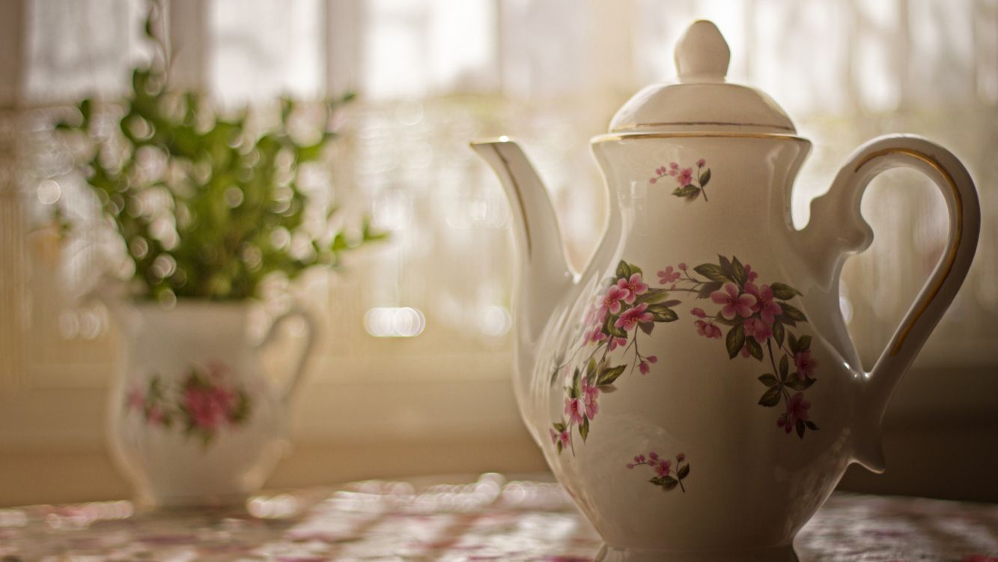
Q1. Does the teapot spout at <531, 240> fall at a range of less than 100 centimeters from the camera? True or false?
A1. True

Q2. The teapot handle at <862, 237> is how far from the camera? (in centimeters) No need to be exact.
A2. 60

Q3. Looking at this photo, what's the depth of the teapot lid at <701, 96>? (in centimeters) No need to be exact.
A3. 59

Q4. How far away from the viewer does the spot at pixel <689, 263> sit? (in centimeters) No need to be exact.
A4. 58

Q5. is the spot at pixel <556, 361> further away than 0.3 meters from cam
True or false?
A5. True

